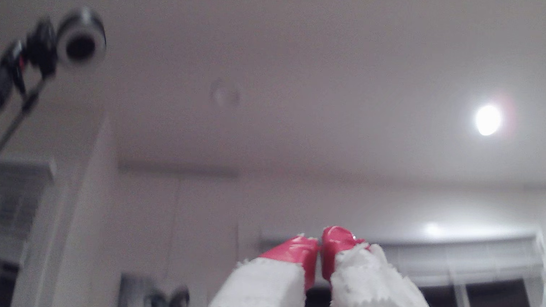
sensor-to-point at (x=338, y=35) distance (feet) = 4.9
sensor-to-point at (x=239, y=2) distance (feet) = 4.7
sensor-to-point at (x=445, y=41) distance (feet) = 4.9
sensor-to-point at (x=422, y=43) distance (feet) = 4.9
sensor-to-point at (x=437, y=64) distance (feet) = 5.1
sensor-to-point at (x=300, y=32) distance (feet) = 4.9
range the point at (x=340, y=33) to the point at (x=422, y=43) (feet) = 1.0
